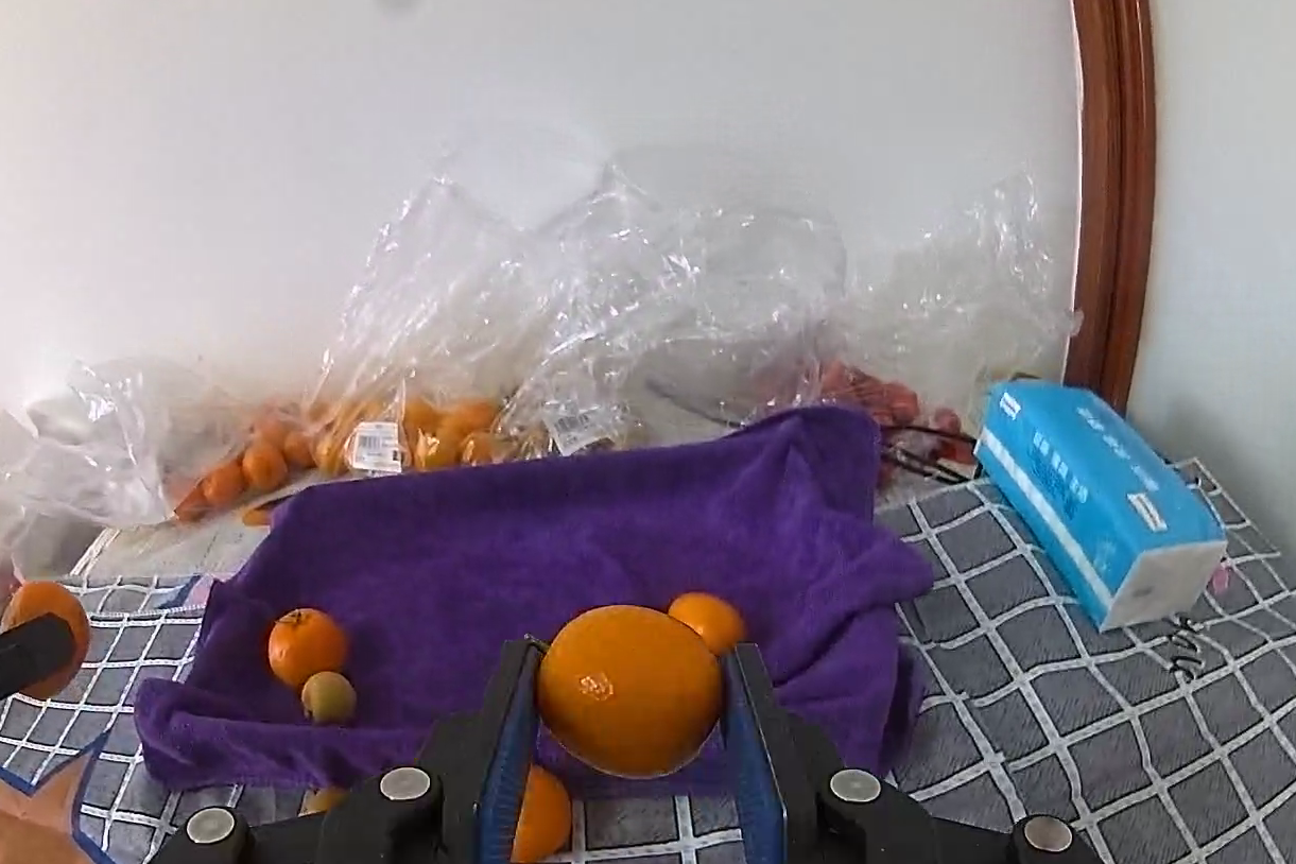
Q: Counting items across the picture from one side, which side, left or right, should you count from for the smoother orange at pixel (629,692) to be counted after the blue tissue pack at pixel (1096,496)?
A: right
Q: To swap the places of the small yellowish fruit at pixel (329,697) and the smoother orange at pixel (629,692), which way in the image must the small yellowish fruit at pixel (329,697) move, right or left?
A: right
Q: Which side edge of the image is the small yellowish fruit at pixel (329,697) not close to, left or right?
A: right
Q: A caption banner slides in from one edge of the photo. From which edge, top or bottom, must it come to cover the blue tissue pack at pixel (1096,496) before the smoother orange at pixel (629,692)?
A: top
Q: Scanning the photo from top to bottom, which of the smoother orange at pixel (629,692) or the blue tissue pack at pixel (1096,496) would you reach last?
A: the smoother orange
